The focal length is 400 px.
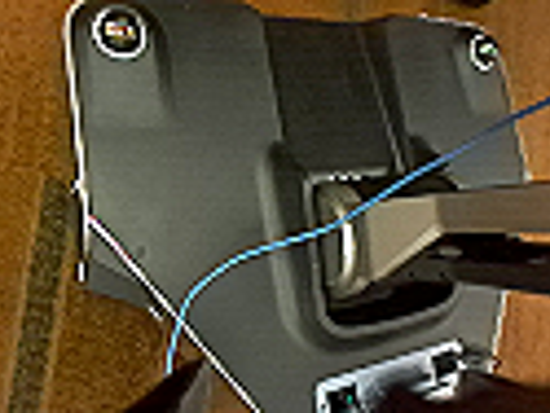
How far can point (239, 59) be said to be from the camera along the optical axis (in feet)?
1.55

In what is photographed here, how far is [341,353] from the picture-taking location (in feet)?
1.48

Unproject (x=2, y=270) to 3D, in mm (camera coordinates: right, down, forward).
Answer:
(-432, 101, 625)

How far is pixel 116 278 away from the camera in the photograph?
1.445 feet

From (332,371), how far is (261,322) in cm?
10.1

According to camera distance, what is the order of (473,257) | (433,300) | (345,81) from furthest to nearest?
(345,81), (433,300), (473,257)

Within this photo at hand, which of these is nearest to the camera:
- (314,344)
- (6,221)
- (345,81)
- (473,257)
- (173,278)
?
(473,257)

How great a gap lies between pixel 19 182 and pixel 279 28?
1.550 feet

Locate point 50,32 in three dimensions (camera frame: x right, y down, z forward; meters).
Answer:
(-0.370, -0.287, 0.651)

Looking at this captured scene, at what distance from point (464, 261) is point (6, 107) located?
2.256ft

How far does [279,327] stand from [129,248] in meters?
0.18

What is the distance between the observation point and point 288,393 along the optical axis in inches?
16.64

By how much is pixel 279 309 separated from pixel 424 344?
0.675 feet

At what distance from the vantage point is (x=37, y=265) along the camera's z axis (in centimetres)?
64.1

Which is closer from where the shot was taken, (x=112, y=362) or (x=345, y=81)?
(x=345, y=81)

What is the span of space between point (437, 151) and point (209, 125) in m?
0.33

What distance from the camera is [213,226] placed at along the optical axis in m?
0.42

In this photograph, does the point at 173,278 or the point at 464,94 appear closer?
the point at 173,278

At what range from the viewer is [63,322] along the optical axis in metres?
0.65

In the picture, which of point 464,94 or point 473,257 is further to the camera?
point 464,94

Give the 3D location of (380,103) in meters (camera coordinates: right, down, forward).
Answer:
(0.151, -0.149, 0.577)

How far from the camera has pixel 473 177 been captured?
58.5 cm

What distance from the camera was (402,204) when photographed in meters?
0.34
